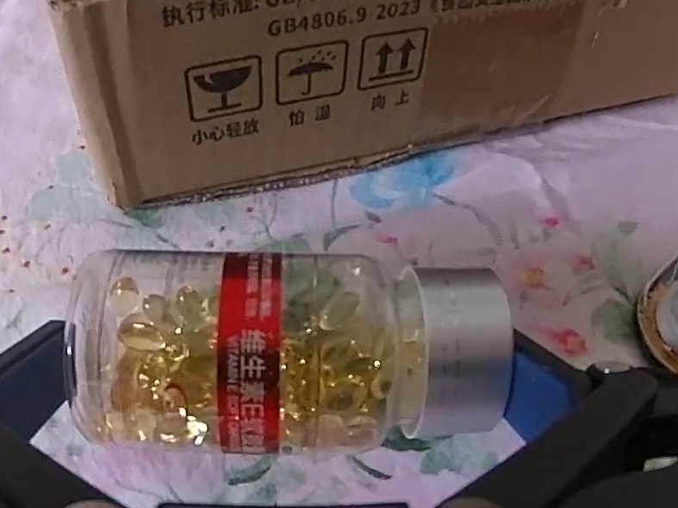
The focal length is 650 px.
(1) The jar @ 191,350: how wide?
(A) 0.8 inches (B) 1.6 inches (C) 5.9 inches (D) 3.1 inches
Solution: B
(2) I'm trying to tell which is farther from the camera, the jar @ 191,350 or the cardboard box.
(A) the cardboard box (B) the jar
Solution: A
